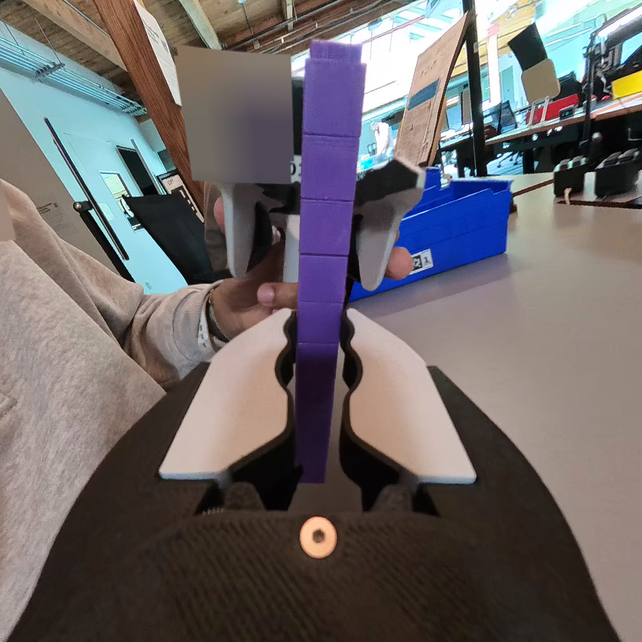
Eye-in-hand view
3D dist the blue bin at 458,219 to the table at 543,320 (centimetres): 20
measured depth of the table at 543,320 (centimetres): 30
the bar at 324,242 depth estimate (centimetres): 11
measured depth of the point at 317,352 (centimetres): 13
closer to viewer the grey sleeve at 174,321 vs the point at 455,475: point at 455,475
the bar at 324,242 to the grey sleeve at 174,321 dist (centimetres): 26
